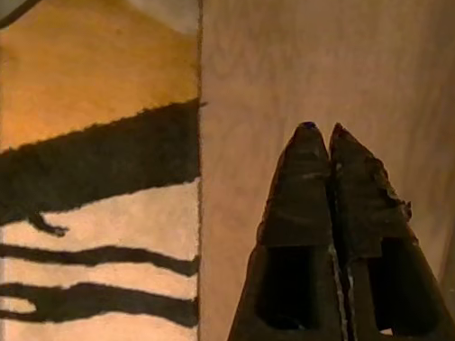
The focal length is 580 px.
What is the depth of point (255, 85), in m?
0.578
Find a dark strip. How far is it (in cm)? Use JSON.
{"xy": [86, 299], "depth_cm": 69.6}
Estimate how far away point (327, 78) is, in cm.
56.6
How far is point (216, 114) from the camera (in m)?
0.595
